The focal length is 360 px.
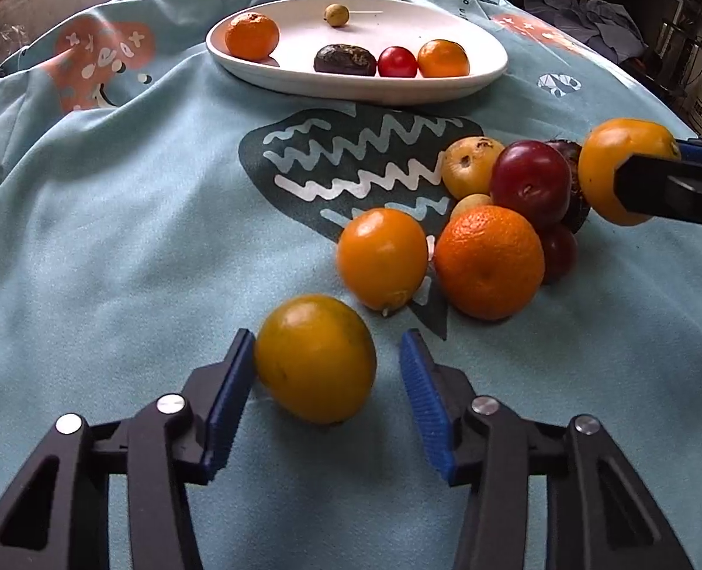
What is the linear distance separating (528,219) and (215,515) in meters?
0.16

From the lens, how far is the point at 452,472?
69 mm

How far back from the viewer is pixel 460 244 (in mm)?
126

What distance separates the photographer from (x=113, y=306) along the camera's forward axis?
129mm

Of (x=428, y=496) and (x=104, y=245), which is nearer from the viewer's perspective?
(x=428, y=496)

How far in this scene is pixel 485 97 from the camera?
0.779ft

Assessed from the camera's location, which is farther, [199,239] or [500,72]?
[500,72]

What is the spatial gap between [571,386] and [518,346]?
0.03 meters

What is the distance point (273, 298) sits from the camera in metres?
0.14

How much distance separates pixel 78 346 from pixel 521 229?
0.18m

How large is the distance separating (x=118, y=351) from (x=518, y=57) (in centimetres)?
40.7

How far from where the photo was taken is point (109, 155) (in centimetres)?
17.4

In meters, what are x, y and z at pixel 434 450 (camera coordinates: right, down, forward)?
(0.021, 0.041, 0.081)

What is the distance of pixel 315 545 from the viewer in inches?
3.72

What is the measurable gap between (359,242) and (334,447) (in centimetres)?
7.3

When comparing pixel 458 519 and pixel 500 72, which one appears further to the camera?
pixel 500 72

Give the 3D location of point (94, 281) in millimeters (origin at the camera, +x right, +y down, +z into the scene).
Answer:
(-116, 2, 133)

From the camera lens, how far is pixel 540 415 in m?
0.12

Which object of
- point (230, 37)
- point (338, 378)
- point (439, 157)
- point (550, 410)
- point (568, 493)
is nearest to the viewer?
point (568, 493)

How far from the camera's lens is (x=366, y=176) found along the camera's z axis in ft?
0.60

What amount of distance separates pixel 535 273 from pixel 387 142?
109 millimetres

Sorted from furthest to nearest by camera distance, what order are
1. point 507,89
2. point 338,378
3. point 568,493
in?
1. point 507,89
2. point 338,378
3. point 568,493

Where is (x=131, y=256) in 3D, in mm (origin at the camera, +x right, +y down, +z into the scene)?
(-99, -11, 140)
